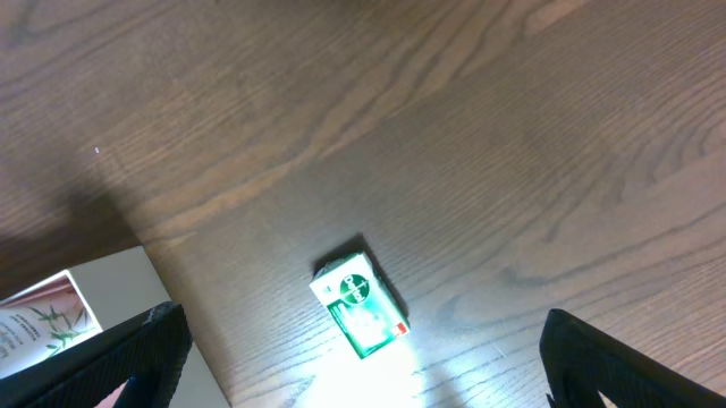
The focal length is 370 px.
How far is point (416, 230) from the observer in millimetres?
352

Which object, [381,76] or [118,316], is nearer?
[118,316]

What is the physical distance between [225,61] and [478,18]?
23.7 centimetres

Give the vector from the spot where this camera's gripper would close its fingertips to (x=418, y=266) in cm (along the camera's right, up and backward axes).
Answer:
(5.6, -2.7, -26.0)

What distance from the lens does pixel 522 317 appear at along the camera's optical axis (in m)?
0.36

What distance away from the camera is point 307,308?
35.9 cm

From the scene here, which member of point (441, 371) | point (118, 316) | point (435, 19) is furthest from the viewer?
point (441, 371)

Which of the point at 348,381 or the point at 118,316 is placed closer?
the point at 118,316

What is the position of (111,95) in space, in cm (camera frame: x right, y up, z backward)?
(-23.5, 10.1, -34.5)

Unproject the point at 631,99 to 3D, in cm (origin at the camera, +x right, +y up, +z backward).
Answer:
(25.3, 9.6, -34.0)

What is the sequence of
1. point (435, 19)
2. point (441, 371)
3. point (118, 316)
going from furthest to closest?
point (441, 371) → point (435, 19) → point (118, 316)

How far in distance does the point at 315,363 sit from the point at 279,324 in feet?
0.17

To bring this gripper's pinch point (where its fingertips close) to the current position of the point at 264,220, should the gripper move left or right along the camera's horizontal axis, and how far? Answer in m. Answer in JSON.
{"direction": "left", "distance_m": 0.091}

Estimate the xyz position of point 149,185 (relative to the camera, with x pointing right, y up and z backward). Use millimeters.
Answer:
(-202, 16, -351)

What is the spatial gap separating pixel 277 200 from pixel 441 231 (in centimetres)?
16.0

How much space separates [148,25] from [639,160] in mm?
478

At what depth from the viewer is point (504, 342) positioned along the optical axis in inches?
14.15

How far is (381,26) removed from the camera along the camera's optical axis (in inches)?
13.29

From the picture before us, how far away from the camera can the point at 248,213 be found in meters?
0.35

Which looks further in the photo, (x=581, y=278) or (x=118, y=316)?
(x=581, y=278)

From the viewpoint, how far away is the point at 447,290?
356mm

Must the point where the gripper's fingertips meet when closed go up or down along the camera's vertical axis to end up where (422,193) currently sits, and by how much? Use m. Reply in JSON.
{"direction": "up", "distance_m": 0.043}

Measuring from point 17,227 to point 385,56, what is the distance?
15.43 inches

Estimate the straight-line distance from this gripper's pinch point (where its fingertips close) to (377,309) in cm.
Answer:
24.3

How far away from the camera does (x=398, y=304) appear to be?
0.36 metres

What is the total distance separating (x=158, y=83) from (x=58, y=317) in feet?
0.71

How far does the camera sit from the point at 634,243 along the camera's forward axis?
13.79 inches
